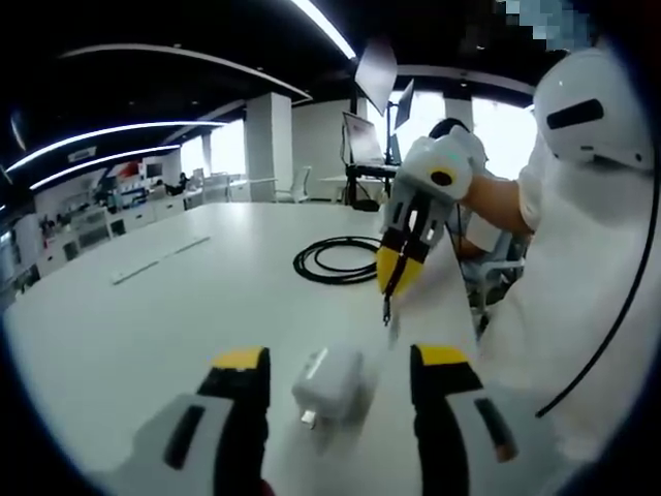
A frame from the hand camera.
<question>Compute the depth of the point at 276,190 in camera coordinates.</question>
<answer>3.80 m</answer>
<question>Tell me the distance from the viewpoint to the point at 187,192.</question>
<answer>2.60 m</answer>
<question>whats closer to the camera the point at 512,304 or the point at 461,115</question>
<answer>the point at 512,304</answer>
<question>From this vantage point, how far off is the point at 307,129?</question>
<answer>4.46 m</answer>
